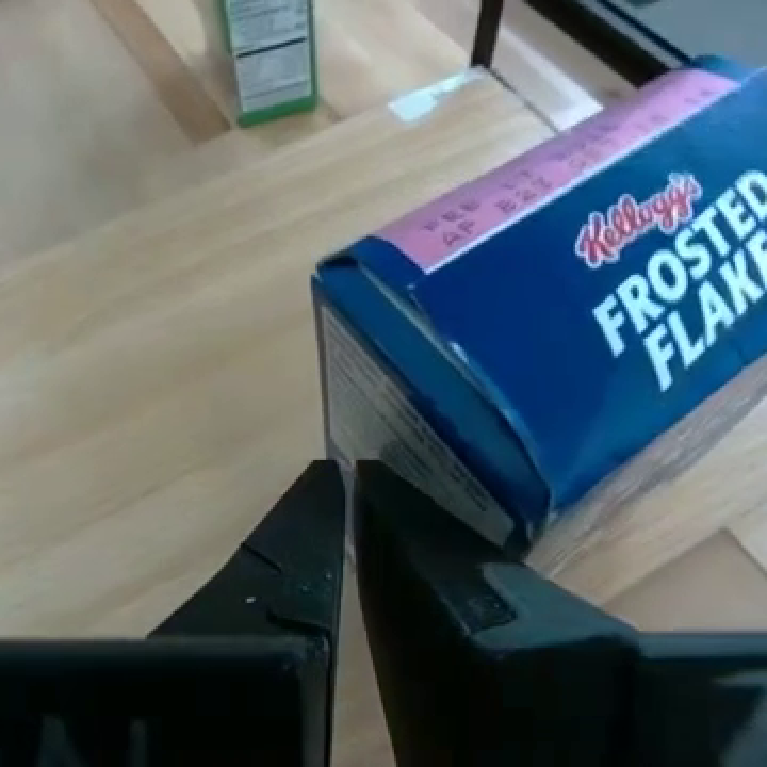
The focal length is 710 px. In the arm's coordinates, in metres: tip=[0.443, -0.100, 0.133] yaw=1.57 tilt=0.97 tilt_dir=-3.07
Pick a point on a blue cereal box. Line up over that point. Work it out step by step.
Blue cereal box: at (618, 299)
Spot straight below the gripper: (361, 501)
Offset right in the image ≈ 0.031 m
Offset up in the image ≈ 0.008 m
Image right, in the arm's axes = (cos(yaw), sin(yaw)) = (cos(1.57), sin(1.57)) = (0.001, 1.000)
Image up, in the arm's axes = (-sin(yaw), cos(yaw)) = (-1.000, 0.001)
Move = offset right · image right + offset up · image up = 0.031 · (0.001, 1.000) + 0.008 · (-1.000, 0.001) = (-0.008, 0.031) m
Target = tip + move = (0.443, -0.100) + (-0.008, 0.031) = (0.435, -0.069) m
Distance to move = √((-0.008)² + 0.031²) = 0.032 m
Already lined up (within 0.02 m)? 0.032 ≥ 0.02, so no
